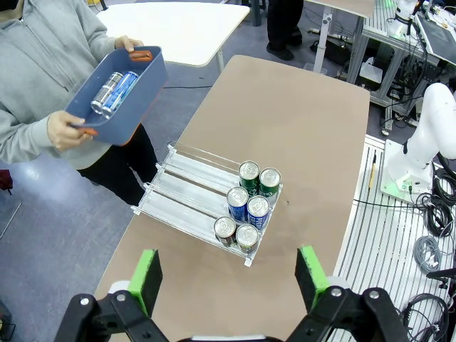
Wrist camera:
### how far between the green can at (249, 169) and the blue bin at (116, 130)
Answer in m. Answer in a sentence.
I get 0.337 metres.

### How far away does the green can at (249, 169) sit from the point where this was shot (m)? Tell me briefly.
0.620 metres from the camera.

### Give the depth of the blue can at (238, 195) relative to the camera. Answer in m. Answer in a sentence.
It's roughly 0.590 metres from the lens.

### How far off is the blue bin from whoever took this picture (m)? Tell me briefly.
Somewhere near 0.567 metres.

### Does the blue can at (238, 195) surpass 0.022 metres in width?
yes

